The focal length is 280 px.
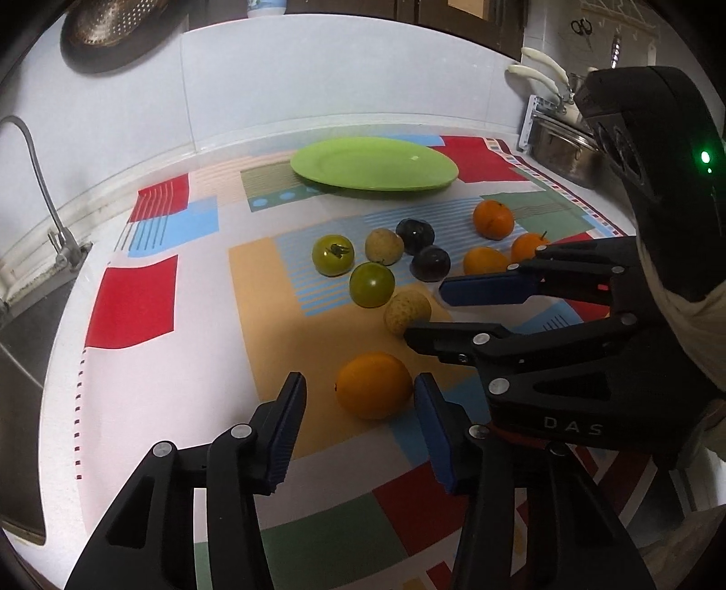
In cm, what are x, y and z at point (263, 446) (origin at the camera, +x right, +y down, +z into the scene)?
(-2.8, 4.0, 7.0)

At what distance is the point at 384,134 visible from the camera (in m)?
0.415

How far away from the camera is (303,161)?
0.318 metres

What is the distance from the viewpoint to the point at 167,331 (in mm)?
157

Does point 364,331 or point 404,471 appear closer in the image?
point 404,471

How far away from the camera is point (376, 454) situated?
118 mm

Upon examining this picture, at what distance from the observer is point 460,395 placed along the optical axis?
139mm

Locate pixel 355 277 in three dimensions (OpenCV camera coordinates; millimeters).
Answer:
(-2, -18, 168)

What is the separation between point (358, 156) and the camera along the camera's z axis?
1.188 ft

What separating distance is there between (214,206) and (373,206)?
180 mm

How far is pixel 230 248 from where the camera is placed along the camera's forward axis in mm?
218

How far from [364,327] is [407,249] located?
7.8 centimetres

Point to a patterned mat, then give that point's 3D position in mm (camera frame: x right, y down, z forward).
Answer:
[136,300], at (-180, -6, 172)

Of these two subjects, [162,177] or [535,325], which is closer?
[535,325]

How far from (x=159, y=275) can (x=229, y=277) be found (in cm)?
7.5

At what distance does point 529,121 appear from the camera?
46.7 cm

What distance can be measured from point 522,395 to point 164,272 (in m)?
0.258
